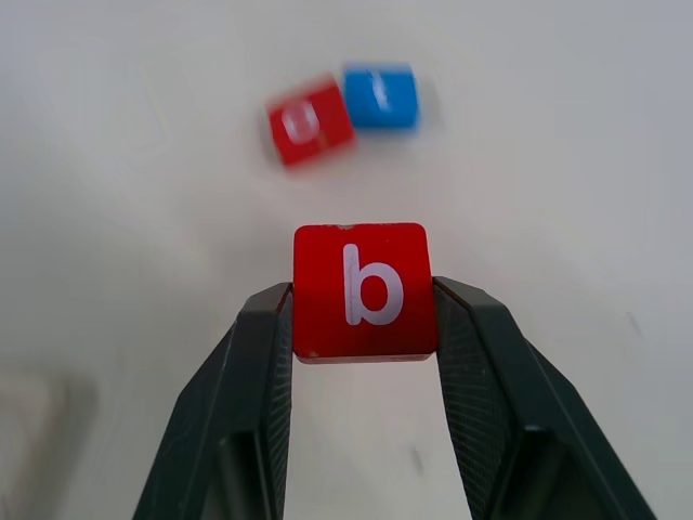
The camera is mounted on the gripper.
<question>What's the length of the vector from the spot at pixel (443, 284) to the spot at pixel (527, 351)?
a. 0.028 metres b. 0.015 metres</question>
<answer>a</answer>
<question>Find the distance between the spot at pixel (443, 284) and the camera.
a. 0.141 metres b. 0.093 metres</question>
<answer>b</answer>
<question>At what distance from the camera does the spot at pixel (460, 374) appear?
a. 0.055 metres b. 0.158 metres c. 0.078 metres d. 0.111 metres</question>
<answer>c</answer>
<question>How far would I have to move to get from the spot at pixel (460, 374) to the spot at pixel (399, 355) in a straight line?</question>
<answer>0.017 metres.</answer>
